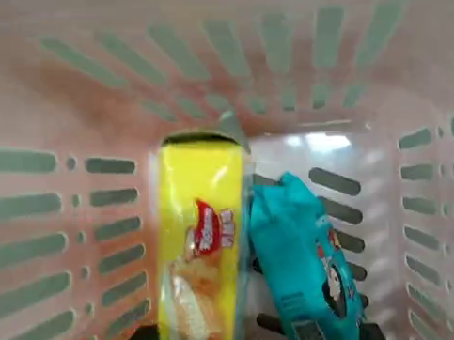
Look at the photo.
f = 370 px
<question>If the camera pans right, does the teal packet located at x=308, y=285 leave the frame later or earlier than whatever is at the centre right now?</question>
<answer>later</answer>
<question>If the photo were cut along a vertical line running between the yellow packet located at x=202, y=285 and the teal packet located at x=308, y=285, which piece would hold the yellow packet located at x=202, y=285, the left or right one?</question>
<answer>left</answer>
